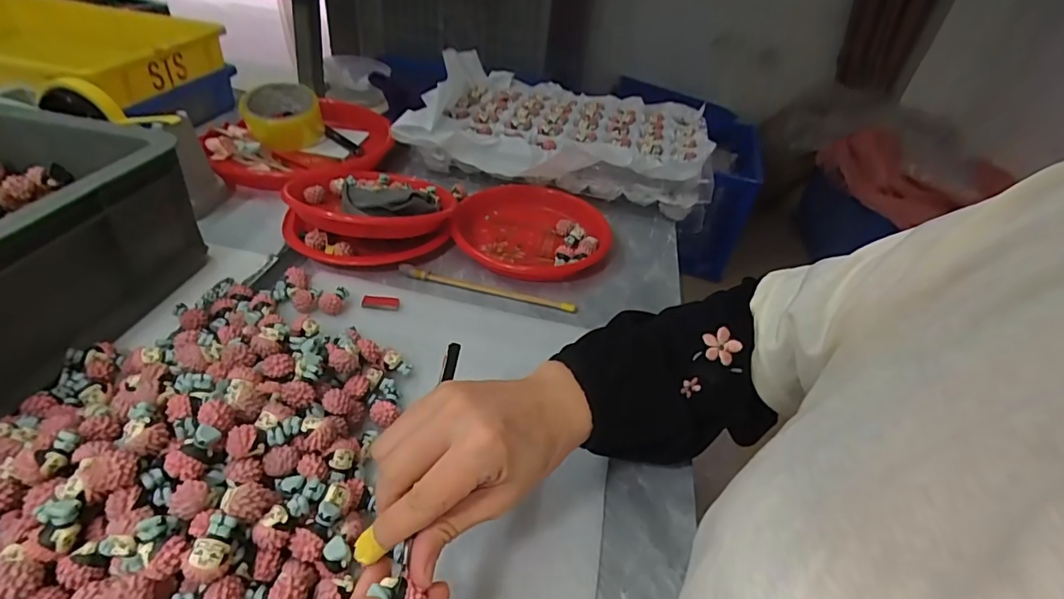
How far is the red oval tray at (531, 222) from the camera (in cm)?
58.1
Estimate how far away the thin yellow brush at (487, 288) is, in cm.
50.3
